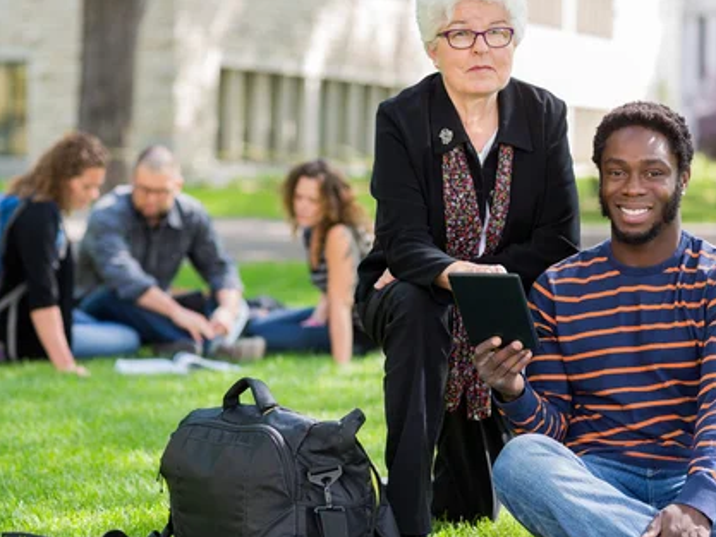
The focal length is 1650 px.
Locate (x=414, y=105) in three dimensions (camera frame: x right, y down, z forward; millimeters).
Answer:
(167, -481, 4852)

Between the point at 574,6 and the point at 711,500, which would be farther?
the point at 574,6

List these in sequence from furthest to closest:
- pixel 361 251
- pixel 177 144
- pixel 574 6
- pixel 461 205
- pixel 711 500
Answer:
1. pixel 177 144
2. pixel 574 6
3. pixel 361 251
4. pixel 461 205
5. pixel 711 500

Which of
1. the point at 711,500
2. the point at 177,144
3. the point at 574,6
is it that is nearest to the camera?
the point at 711,500

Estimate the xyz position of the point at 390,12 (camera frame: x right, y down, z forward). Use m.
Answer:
(0.76, -5.97, 38.38)

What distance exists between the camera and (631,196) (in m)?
4.39

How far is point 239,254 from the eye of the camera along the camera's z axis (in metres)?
17.4

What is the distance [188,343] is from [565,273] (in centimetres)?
507

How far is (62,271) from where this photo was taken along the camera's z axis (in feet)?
28.2

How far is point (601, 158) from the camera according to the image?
14.5 feet

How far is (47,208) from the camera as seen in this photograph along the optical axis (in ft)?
27.4

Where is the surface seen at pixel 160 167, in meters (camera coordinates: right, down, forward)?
(-1.08, -0.55, 8.96)

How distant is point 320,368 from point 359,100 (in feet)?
96.9

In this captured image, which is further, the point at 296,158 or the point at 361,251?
the point at 296,158

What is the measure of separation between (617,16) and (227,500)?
855 inches

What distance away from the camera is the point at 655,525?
13.3ft

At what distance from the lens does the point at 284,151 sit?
115 ft

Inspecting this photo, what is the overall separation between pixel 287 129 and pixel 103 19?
1854 centimetres

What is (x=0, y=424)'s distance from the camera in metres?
7.05

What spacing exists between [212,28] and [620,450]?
1122 inches

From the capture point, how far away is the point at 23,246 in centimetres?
828

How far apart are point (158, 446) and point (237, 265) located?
956 cm

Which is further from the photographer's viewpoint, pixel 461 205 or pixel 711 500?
pixel 461 205
